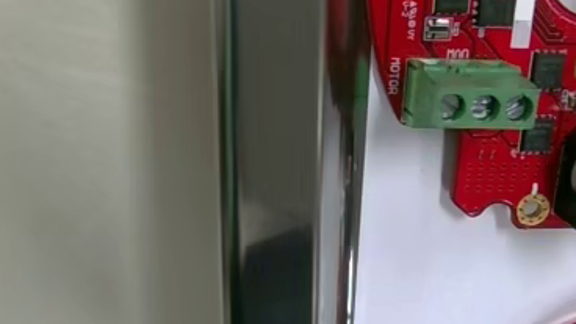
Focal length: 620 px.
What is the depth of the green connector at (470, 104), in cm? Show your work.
Real size ≈ 1.2 cm
Endpoints: (470, 60), (470, 129)
Apparent size = 129 - 60 = 69 px
Depth = focal length · real size / apparent size = 620 · 1.2 / 69 = 10.8 cm
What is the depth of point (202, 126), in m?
0.104
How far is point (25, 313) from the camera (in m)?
0.107
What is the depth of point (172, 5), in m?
0.097
